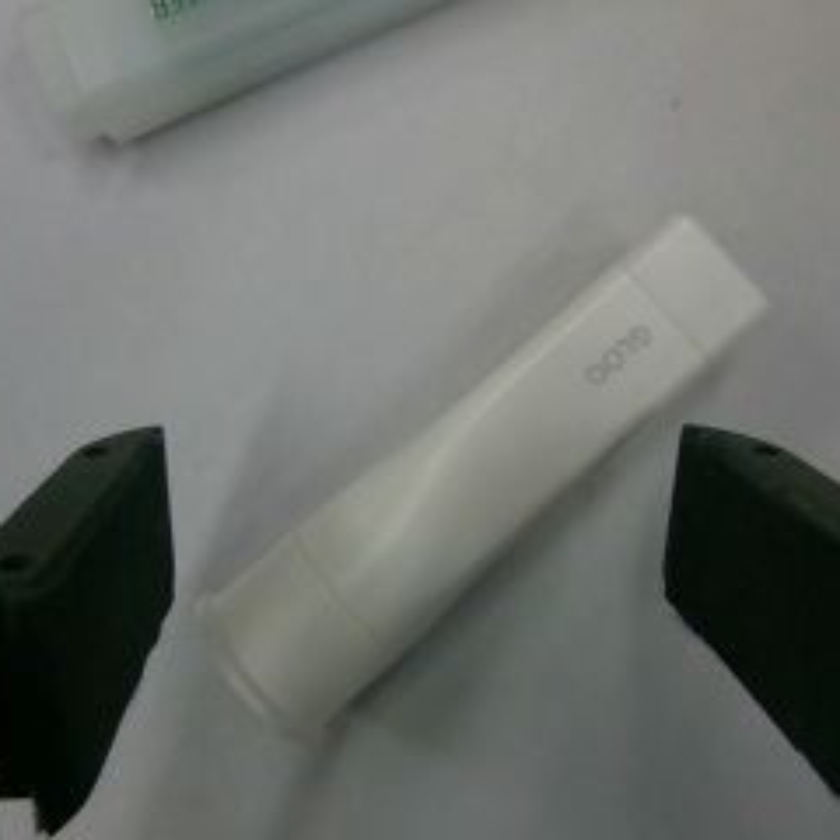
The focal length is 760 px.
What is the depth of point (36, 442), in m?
0.127
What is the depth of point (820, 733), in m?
0.072
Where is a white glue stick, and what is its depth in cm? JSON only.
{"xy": [477, 474], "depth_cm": 10.2}
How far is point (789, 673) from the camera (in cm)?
7.6
